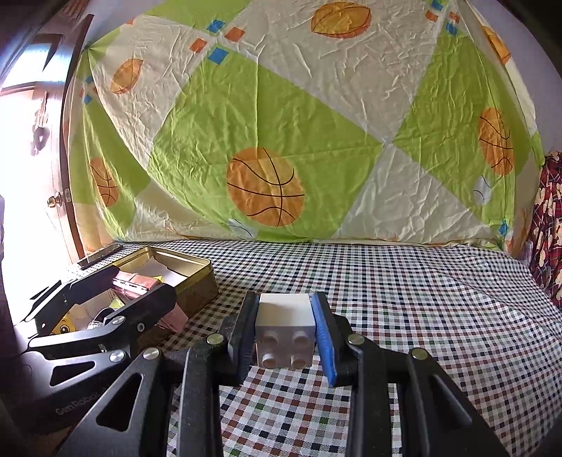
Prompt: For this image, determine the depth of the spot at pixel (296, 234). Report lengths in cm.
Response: 44.3 cm

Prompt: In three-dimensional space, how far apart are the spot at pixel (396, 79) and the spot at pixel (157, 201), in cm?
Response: 61.5 cm

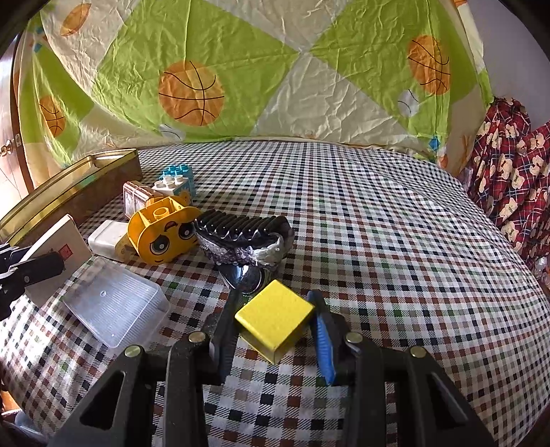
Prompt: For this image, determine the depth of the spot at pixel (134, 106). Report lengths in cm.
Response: 39.3 cm

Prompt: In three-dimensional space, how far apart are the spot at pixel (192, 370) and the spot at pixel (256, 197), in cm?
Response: 21.7 cm

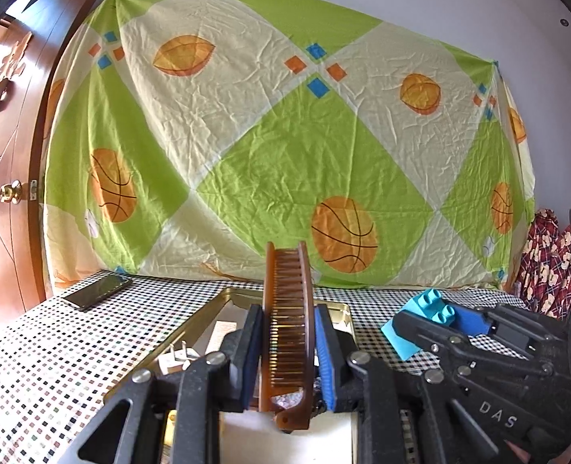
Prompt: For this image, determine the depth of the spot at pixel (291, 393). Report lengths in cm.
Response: 9.1 cm

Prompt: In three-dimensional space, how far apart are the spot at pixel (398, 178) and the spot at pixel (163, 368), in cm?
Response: 53.7 cm

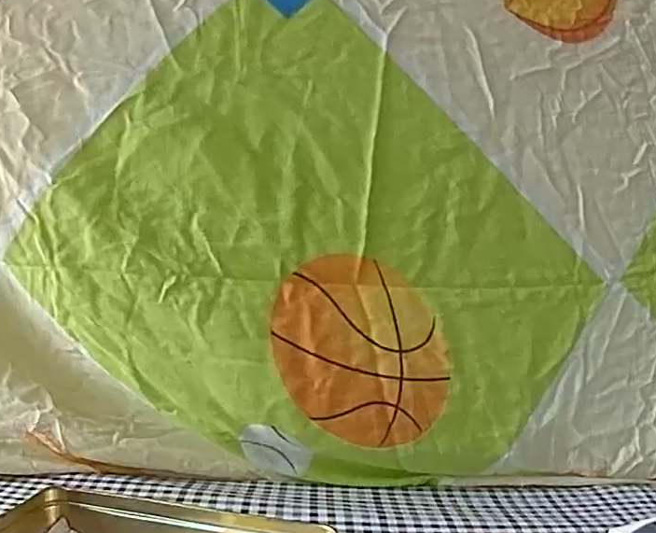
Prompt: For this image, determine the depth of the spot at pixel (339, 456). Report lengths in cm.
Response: 47.3 cm

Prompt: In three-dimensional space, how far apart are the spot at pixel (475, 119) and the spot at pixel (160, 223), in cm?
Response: 27.9 cm

